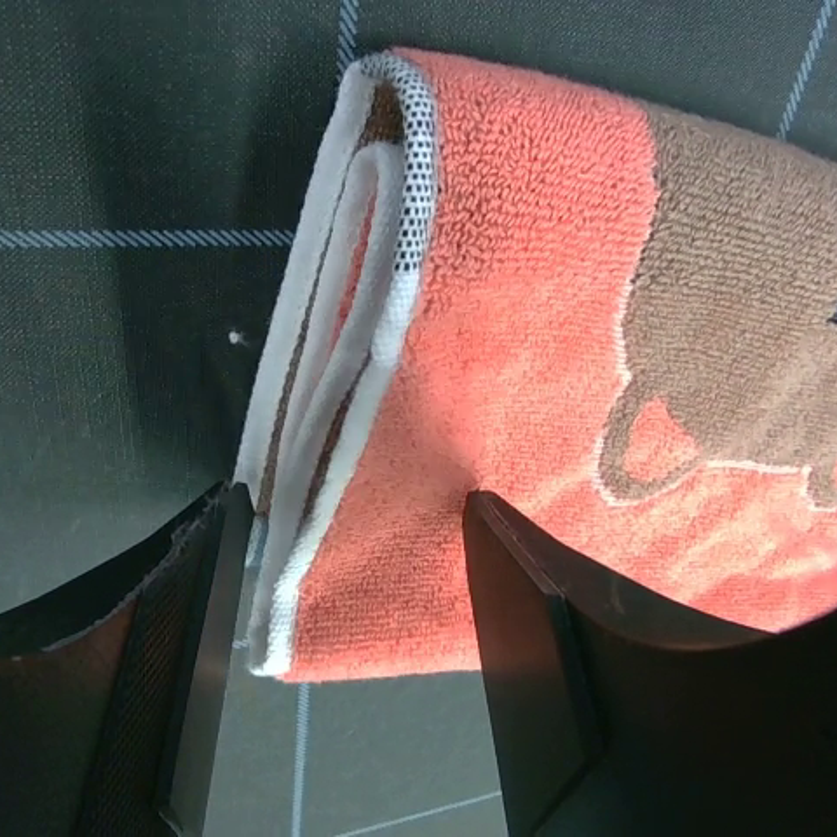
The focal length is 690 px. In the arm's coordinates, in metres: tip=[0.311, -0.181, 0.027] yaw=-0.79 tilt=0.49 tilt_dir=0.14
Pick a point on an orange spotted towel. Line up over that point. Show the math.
Orange spotted towel: at (630, 318)
Going straight down, the gripper lands at: (354, 506)
Error right in the picture ≈ 0.055 m
Error up in the picture ≈ 0.041 m
Picture right, in the arm's axes = (cos(yaw), sin(yaw)) = (cos(-0.79), sin(-0.79)) = (0.704, -0.710)
Picture up, in the arm's axes = (-sin(yaw), cos(yaw)) = (0.710, 0.704)
Move = error right * picture right + error up * picture up = 0.055 * (0.704, -0.710) + 0.041 * (0.710, 0.704) = (0.068, -0.010) m
Goal = tip + move = (0.311, -0.181) + (0.068, -0.010) = (0.379, -0.191) m
Length of the move = sqrt(0.068^2 + (-0.010)^2) = 0.069 m
Lined up before the move (within 0.02 m)? 0.069 >= 0.02, so no
